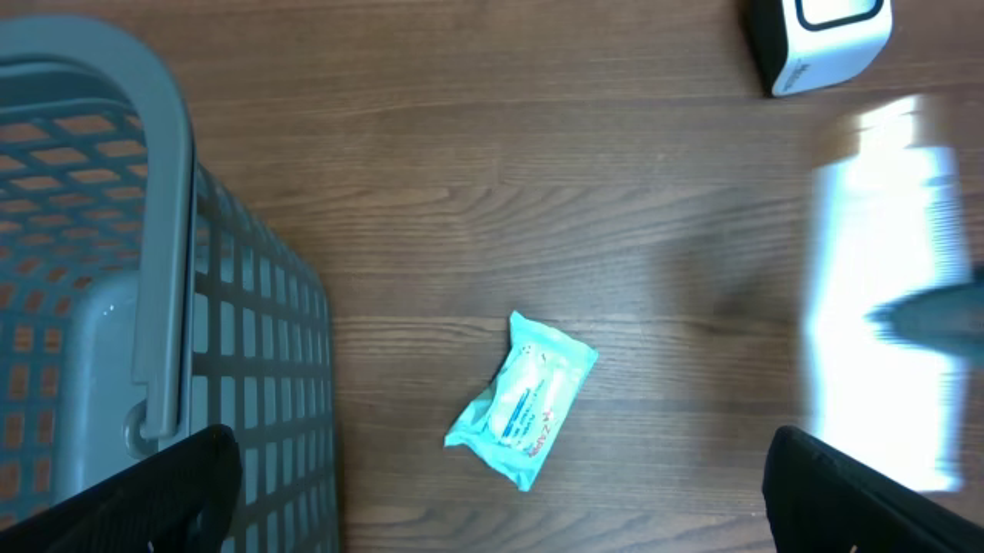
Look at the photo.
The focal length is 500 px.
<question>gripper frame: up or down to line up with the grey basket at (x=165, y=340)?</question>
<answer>To aim directly at the grey basket at (x=165, y=340), the end effector must shift, in its own frame, down.</answer>
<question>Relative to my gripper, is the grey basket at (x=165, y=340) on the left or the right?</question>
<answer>Left, that's it.</answer>
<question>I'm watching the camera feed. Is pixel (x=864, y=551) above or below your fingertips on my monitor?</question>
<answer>In the frame, pixel (x=864, y=551) is below the fingertips.</answer>
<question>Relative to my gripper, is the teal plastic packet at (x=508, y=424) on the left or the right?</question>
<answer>Right, that's it.</answer>
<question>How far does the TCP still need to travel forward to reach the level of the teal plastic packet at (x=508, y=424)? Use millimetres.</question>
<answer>235 millimetres.</answer>
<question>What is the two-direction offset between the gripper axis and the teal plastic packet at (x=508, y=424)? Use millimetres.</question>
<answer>Move 11 millimetres to the right and 208 millimetres down.</answer>
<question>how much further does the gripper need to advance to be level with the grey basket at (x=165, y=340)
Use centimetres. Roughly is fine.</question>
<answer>The grey basket at (x=165, y=340): 7 centimetres.</answer>
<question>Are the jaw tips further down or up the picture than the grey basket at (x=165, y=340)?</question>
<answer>The jaw tips are further down in the picture.</answer>
